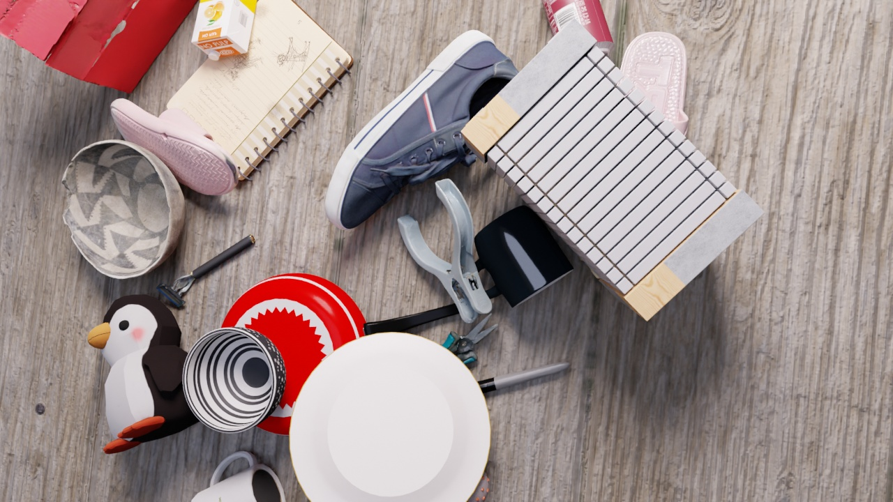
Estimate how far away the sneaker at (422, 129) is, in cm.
76.8
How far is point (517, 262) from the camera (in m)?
0.72
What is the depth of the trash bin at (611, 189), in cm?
65.1
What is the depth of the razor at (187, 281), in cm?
86.1
